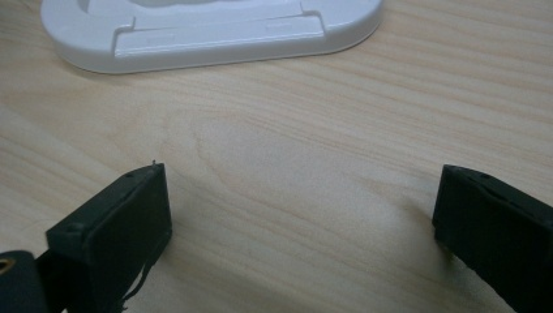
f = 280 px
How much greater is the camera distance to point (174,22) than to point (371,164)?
2.6 centimetres
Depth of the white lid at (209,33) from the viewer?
12.8 centimetres
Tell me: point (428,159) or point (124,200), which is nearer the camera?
Point (124,200)
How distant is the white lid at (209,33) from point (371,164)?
9.1 centimetres
